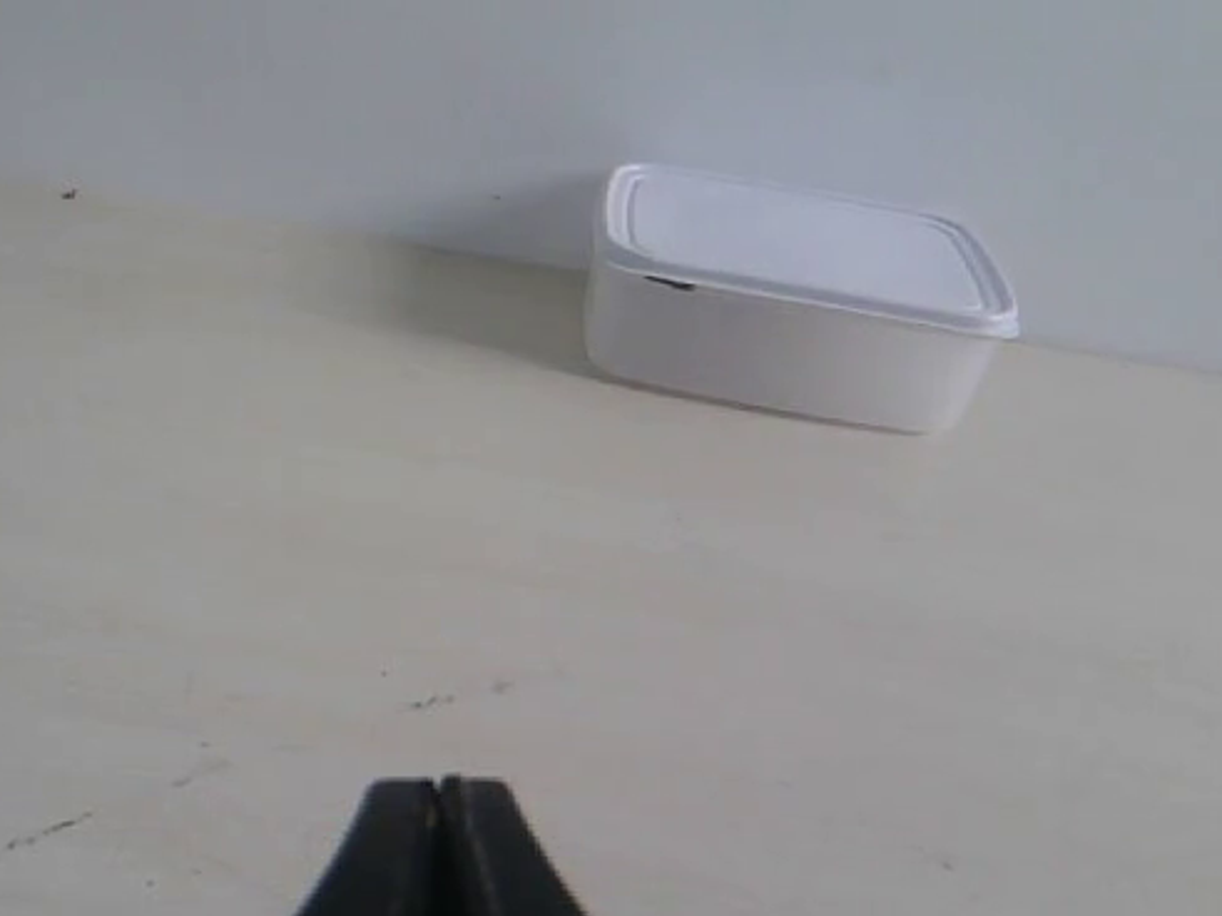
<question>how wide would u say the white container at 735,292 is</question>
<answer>17.4 cm</answer>
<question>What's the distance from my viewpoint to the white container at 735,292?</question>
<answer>51.4 cm</answer>
